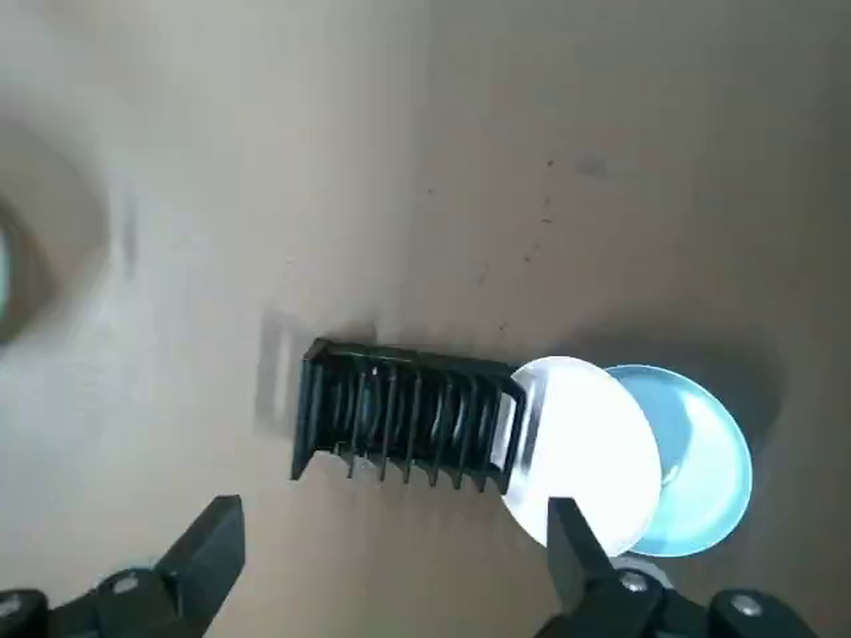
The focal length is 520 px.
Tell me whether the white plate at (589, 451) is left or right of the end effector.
Right.
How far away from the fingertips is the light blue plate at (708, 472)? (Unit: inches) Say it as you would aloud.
Seventeen inches.
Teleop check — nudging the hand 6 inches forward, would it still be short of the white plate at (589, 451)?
Yes.
